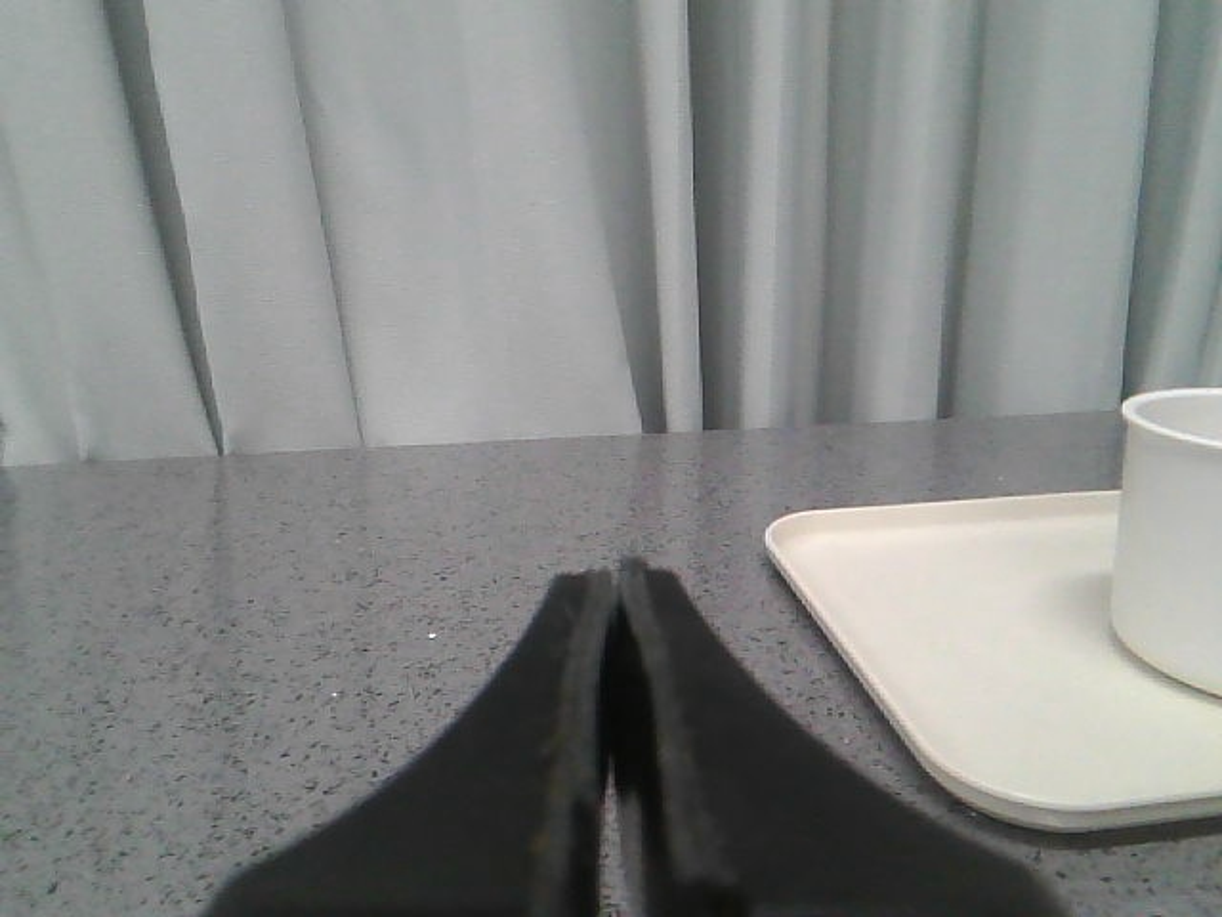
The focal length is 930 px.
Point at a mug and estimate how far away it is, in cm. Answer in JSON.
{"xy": [1177, 533], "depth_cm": 30.4}
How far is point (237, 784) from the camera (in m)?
0.284
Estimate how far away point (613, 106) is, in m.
0.615
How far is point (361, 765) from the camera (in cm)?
29.1
